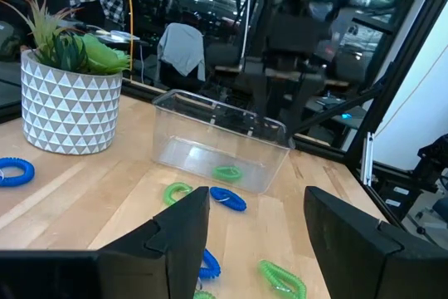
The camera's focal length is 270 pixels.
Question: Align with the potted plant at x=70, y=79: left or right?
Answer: From the hand's current position, the potted plant at x=70, y=79 is to the left.

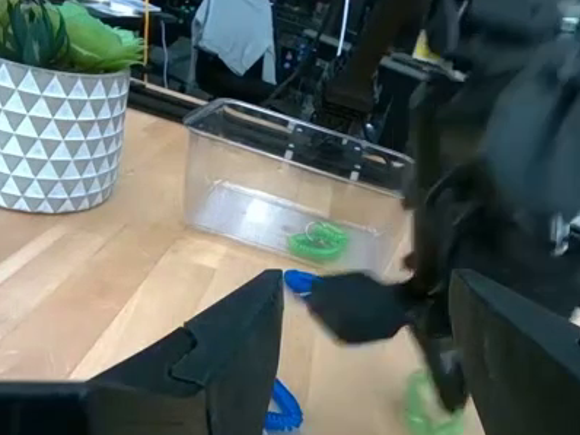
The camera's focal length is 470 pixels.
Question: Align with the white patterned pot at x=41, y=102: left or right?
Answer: From the hand's current position, the white patterned pot at x=41, y=102 is to the left.

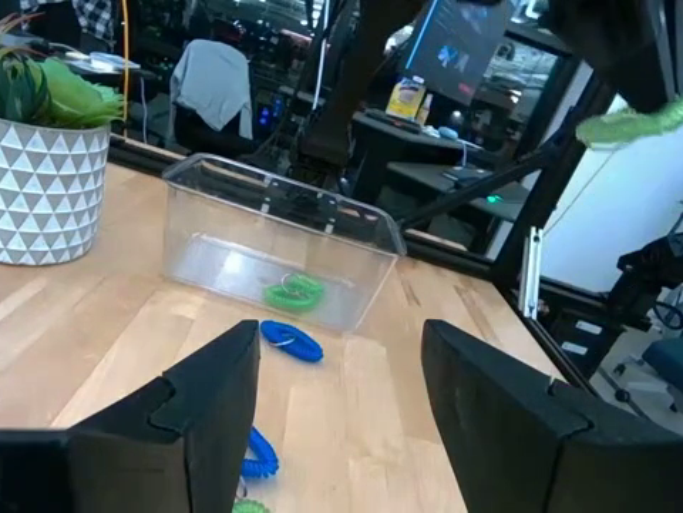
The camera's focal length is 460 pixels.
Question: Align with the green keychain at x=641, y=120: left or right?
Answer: From the hand's current position, the green keychain at x=641, y=120 is to the right.

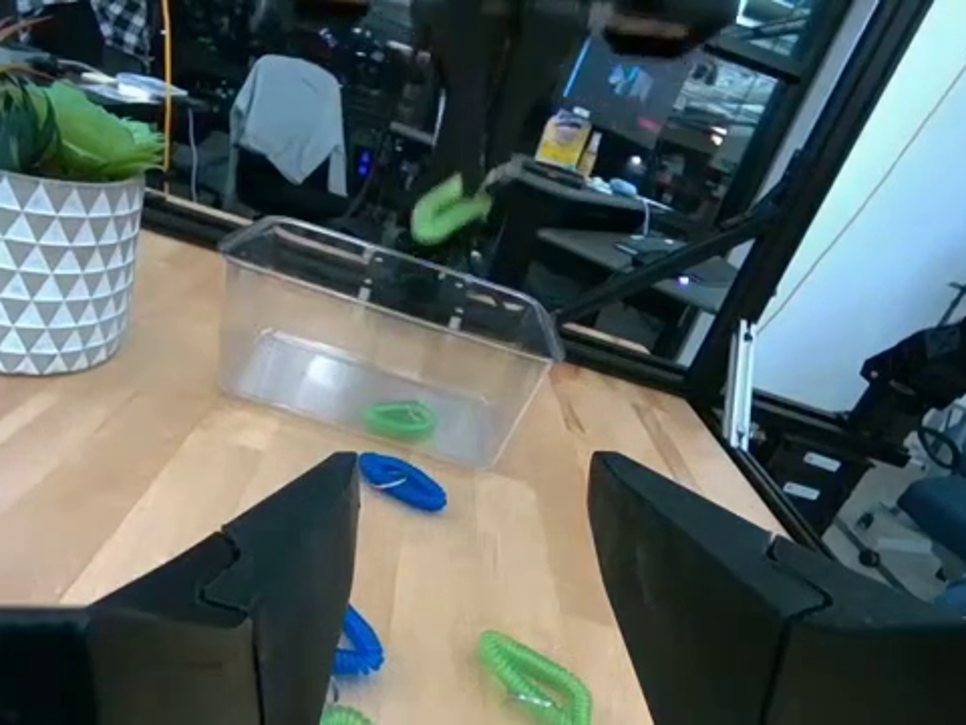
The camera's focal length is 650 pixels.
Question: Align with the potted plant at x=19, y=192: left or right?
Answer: From the hand's current position, the potted plant at x=19, y=192 is to the left.

